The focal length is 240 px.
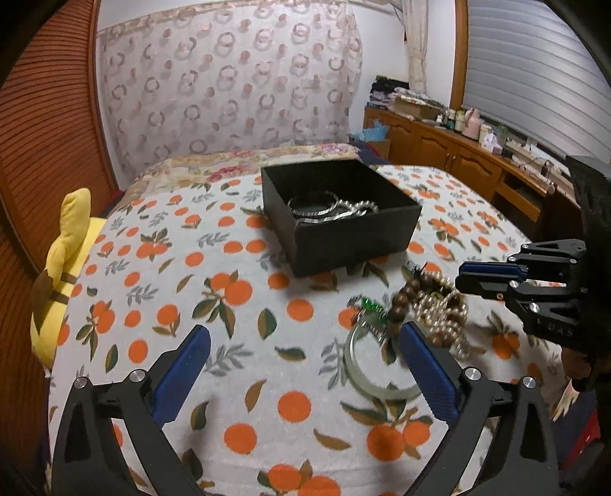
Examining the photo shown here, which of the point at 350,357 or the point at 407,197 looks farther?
the point at 407,197

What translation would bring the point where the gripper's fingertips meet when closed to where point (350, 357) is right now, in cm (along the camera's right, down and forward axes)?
(3.2, 3.4, 2.2)

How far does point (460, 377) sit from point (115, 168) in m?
2.436

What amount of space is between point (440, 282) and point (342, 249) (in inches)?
3.76

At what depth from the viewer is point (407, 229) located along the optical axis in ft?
0.704

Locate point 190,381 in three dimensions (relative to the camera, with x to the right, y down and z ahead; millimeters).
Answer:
(-49, 52, 83)

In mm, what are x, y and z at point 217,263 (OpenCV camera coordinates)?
(-85, 3, 217)

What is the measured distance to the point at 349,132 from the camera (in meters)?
2.036

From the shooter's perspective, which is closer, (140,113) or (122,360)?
(122,360)

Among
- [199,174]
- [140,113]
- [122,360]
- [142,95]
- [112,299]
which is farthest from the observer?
[140,113]

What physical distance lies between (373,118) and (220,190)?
6.943ft

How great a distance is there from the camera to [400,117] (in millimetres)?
1549

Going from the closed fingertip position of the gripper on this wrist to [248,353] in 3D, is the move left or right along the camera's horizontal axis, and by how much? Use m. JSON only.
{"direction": "left", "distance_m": 0.040}

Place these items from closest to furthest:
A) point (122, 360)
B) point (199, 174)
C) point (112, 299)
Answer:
point (122, 360) < point (112, 299) < point (199, 174)

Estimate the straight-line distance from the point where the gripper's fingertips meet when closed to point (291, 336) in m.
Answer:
0.042

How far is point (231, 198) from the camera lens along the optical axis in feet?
1.011

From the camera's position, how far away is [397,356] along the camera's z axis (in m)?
0.153

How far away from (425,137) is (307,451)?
184.1 centimetres

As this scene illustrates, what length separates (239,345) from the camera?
15.8 cm

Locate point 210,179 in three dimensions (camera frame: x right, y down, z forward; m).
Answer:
(-0.457, -0.389, 1.028)

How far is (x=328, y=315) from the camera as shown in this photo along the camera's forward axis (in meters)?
0.180

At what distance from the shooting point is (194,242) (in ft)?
0.781

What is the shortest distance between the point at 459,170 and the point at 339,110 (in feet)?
4.104

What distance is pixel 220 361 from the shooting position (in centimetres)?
14.6

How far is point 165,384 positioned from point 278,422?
8.6 cm

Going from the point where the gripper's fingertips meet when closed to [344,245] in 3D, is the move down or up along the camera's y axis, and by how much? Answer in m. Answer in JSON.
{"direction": "up", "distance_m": 0.047}

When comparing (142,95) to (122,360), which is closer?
(122,360)
